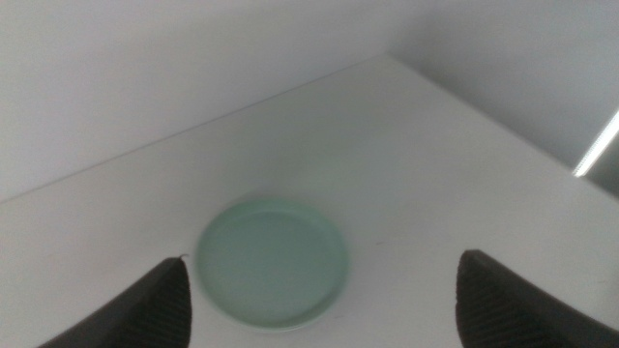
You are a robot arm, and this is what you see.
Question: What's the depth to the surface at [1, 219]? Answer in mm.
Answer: 573mm.

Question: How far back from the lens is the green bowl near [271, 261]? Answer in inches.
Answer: 21.9in.

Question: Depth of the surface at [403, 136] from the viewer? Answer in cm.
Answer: 74.4cm.

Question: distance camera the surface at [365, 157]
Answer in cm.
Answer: 70.4cm.

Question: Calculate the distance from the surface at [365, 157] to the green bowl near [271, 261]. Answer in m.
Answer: 0.245m.

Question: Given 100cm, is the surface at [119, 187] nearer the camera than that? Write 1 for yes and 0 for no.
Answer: 1

